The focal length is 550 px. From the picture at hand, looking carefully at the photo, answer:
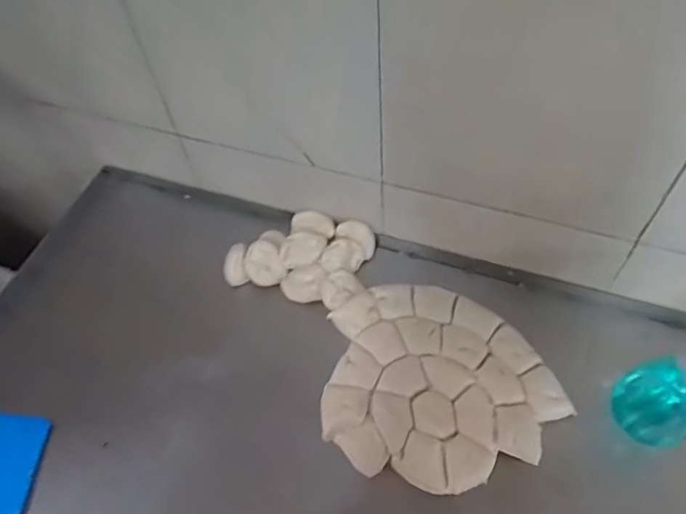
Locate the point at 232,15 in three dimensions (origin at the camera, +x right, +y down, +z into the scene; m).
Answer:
(-0.118, -0.259, 0.587)

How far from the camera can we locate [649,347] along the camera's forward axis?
26.95 inches

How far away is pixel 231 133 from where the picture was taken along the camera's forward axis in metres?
0.726

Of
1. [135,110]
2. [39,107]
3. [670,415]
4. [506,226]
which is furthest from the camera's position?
[135,110]

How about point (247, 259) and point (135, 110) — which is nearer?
point (247, 259)

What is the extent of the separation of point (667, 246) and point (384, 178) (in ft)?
1.052

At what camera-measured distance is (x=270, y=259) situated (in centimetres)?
75.2

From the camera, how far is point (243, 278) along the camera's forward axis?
0.750 metres

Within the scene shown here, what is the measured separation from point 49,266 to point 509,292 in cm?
66.7

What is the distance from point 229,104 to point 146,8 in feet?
0.450

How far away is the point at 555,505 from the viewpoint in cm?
57.2

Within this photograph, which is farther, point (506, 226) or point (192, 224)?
point (192, 224)

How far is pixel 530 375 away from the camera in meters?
0.645

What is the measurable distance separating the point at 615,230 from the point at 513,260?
0.140 m

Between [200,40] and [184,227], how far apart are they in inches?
12.84

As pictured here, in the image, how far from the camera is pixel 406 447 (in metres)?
0.607

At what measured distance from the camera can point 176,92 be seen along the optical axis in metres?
0.697

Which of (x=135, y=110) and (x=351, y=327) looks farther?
(x=135, y=110)

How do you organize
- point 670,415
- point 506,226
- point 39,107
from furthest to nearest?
point 39,107 > point 506,226 > point 670,415

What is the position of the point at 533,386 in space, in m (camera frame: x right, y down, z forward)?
(0.222, 0.151, 0.638)

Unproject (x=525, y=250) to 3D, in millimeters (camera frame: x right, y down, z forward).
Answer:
(236, -8, 708)

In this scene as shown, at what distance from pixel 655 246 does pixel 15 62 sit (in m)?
0.796

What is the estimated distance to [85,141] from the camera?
925 mm
